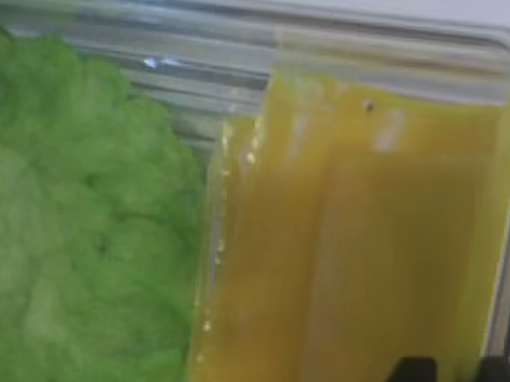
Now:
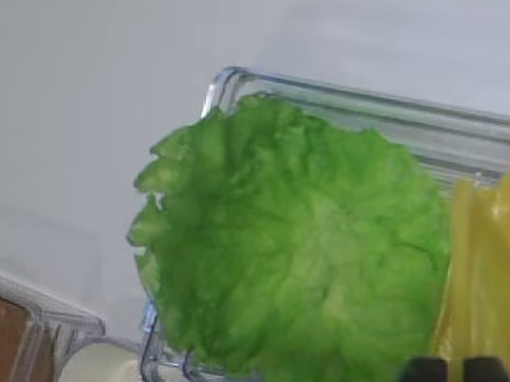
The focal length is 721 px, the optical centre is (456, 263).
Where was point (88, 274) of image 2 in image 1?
out of view
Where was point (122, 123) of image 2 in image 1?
out of view
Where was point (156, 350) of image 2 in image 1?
out of view
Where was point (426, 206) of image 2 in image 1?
[157, 152]
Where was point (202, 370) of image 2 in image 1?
out of view
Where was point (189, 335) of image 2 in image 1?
out of view
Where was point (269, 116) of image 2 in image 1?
out of view
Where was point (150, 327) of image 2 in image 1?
out of view
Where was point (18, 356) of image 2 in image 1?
out of view
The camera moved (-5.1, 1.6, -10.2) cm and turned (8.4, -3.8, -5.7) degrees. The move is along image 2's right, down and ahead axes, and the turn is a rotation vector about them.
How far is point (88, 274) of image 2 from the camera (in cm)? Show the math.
Match in image 1: out of view, so can't triangulate
Depth by eye ≈ 40.0 cm
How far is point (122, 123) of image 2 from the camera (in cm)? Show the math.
Match in image 1: out of view, so can't triangulate
Depth by eye ≈ 40.5 cm
